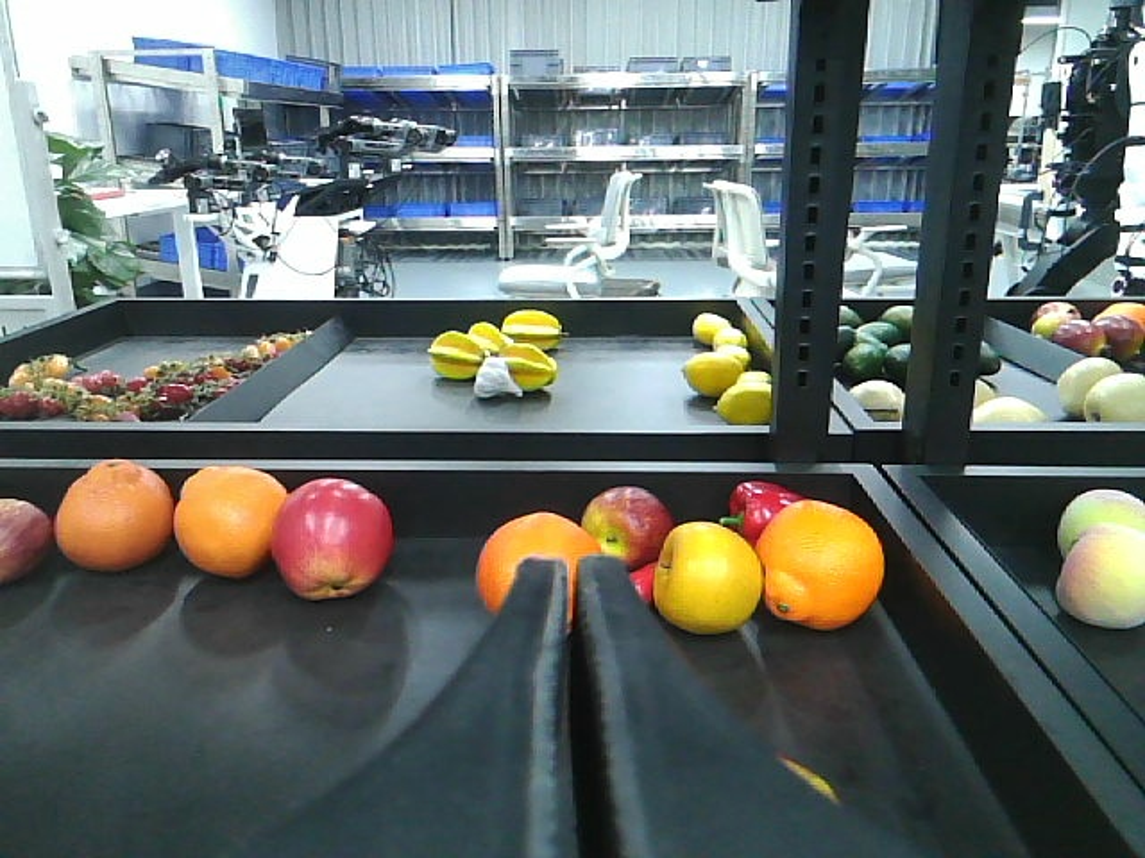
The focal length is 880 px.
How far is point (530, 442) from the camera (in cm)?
92.4
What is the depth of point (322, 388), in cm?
133.0
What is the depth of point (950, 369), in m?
0.802
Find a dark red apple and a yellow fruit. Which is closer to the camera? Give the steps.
Dark red apple: at (25, 526), depth ≈ 76.2 cm
Yellow fruit: at (455, 353), depth ≈ 134.9 cm
Depths: 76.2 < 134.9
Closer: dark red apple
